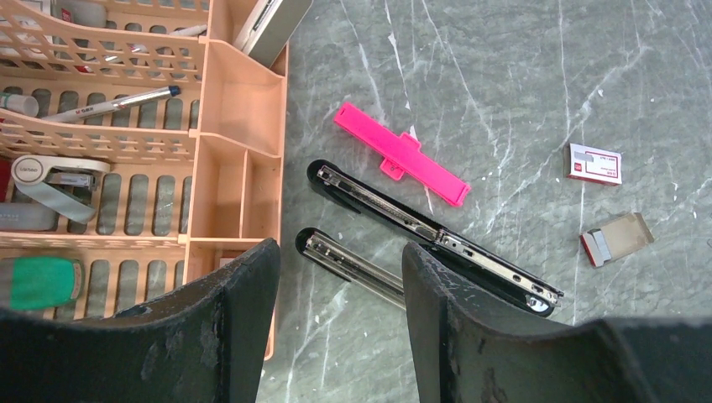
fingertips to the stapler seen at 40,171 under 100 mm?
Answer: No
